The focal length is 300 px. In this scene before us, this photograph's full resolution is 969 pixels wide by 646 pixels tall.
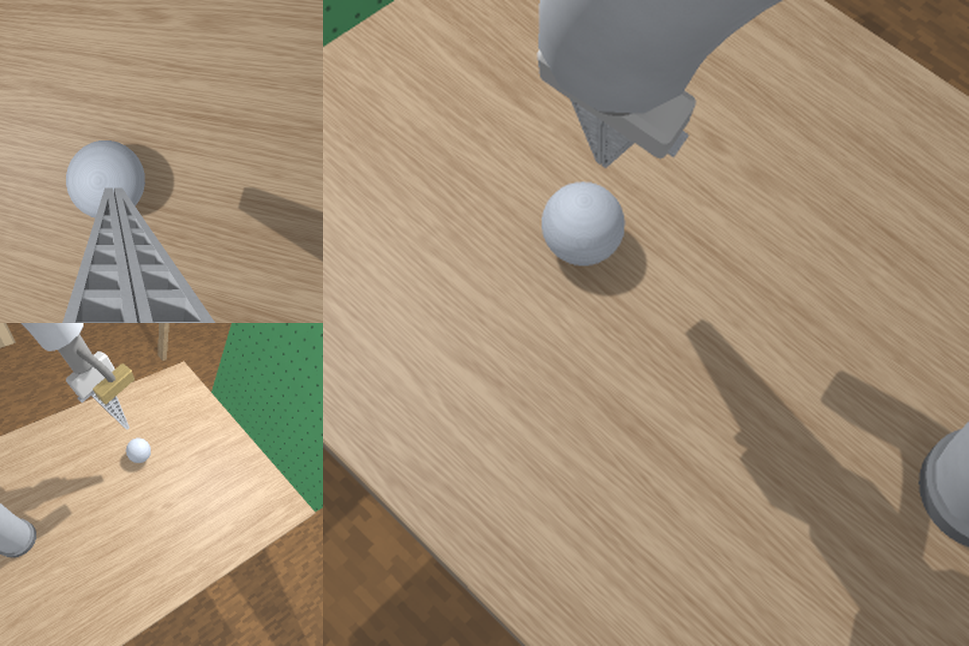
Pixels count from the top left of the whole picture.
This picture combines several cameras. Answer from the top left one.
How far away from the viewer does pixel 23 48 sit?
29.0cm

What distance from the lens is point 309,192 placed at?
0.958ft

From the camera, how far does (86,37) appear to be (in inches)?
11.47

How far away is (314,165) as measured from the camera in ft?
0.960

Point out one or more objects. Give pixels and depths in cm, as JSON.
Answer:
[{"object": "ball", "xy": [102, 173], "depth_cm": 22.2}]

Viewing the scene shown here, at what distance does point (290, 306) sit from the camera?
0.289m

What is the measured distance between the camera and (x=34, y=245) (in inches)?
11.20

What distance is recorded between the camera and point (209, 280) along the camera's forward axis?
0.288m

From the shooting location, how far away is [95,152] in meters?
0.230
